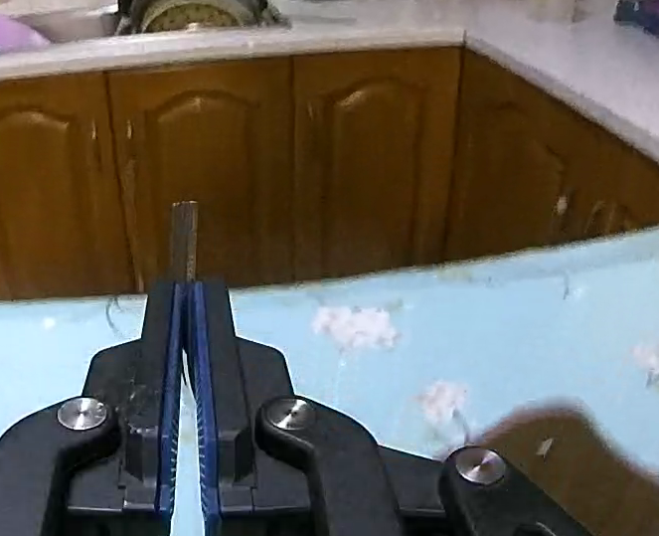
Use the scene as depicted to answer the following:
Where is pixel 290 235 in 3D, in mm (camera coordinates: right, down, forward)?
(-84, -71, 1323)

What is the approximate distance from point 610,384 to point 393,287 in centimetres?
20.1

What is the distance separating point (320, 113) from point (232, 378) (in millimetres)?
1141

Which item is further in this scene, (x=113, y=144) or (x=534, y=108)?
(x=113, y=144)

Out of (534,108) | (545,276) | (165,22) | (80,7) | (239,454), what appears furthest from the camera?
(80,7)

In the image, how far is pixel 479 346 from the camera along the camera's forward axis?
0.457 metres

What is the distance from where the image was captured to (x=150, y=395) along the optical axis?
88mm

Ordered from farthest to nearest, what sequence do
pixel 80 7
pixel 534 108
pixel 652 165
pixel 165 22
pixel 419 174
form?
pixel 80 7 → pixel 419 174 → pixel 165 22 → pixel 534 108 → pixel 652 165

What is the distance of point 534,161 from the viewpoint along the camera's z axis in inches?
39.46

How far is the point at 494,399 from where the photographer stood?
412 mm

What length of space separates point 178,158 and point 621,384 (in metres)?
0.962

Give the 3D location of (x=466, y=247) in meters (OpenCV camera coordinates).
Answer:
(0.299, -0.036, 1.315)

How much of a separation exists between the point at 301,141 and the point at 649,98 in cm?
68.2

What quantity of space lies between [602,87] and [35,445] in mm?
929

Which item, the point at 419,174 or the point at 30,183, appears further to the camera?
the point at 419,174

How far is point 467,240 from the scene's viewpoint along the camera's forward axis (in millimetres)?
1310

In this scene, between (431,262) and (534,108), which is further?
(431,262)

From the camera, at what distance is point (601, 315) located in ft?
1.579

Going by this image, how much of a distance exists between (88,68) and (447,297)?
845 millimetres

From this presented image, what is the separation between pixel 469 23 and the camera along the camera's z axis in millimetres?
1205

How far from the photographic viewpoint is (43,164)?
110.7 centimetres

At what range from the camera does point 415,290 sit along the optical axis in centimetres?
51.2

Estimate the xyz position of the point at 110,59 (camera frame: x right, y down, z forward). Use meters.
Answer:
(-0.397, -0.380, 1.027)
